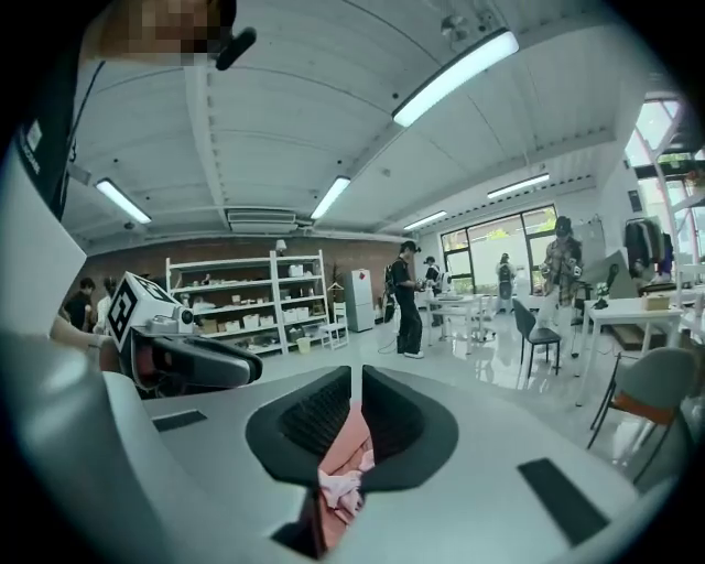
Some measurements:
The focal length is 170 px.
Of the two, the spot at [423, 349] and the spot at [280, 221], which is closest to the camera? The spot at [423, 349]
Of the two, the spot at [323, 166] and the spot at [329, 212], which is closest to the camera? The spot at [323, 166]
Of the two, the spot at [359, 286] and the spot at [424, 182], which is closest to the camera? The spot at [424, 182]
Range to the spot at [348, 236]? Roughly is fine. About 4.6 meters
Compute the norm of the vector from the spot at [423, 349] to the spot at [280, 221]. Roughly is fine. About 3.8 meters
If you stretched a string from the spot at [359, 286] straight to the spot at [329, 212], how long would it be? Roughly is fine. About 2.1 meters
